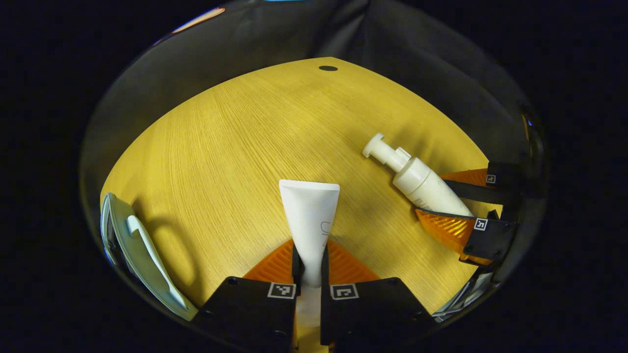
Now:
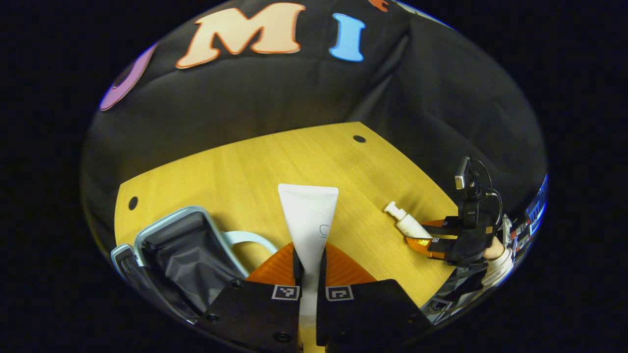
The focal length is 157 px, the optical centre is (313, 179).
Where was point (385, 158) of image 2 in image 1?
[369, 85]
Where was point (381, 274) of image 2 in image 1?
hidden
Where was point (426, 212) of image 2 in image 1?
[444, 154]
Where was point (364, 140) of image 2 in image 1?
[335, 69]
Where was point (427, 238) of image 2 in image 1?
[457, 211]
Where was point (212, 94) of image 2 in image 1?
out of view
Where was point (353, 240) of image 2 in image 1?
hidden
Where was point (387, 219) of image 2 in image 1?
[374, 171]
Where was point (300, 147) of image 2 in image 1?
[240, 90]
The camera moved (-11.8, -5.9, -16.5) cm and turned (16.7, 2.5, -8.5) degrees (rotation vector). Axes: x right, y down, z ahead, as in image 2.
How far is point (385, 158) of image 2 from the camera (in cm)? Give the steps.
Match in image 1: (369, 85)
Lens distortion: too large to triangulate
Depth by eye ~ 55.8 cm
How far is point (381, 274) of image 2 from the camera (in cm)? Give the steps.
Match in image 1: hidden, so can't triangulate
Depth by eye ~ 25.2 cm
